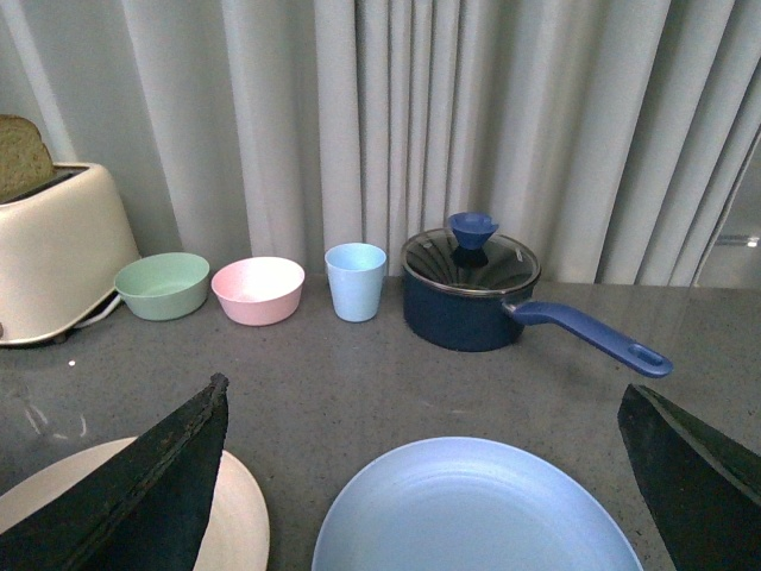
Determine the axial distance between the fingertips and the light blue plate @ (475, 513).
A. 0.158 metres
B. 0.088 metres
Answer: A.
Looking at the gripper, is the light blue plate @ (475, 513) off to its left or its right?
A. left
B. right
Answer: B.
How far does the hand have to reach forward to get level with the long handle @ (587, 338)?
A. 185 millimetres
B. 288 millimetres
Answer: B.
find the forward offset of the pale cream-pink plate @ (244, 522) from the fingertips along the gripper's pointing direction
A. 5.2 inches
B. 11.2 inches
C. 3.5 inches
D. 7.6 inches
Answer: A.
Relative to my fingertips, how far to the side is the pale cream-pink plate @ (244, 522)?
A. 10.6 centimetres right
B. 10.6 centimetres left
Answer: B.
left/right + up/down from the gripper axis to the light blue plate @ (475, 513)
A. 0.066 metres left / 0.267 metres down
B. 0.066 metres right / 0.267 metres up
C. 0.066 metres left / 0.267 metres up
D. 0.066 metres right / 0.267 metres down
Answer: D.
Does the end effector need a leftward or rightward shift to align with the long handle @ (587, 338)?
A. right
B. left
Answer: A.
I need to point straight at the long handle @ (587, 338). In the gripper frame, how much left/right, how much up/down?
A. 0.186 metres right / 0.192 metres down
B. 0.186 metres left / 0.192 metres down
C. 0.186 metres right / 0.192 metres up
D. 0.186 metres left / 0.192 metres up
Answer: A.
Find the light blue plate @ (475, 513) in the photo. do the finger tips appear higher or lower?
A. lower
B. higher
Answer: B.
